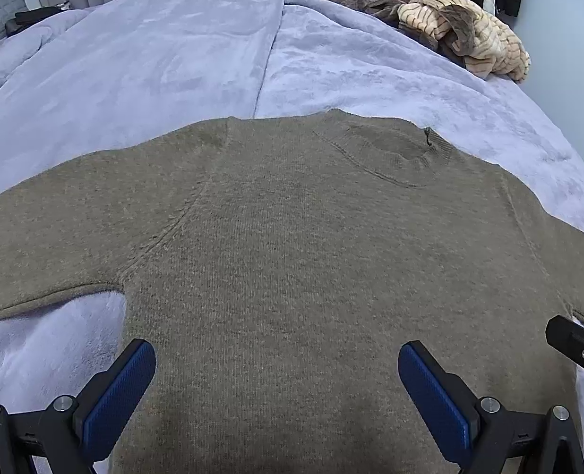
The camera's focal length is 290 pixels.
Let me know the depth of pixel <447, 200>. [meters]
0.255 meters
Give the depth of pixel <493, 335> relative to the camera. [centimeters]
18.6 centimeters
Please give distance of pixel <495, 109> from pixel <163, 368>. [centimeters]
55.2 centimeters
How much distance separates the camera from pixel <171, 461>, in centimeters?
11.8 centimeters
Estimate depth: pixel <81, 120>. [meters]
0.250 meters
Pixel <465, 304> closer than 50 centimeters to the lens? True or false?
true
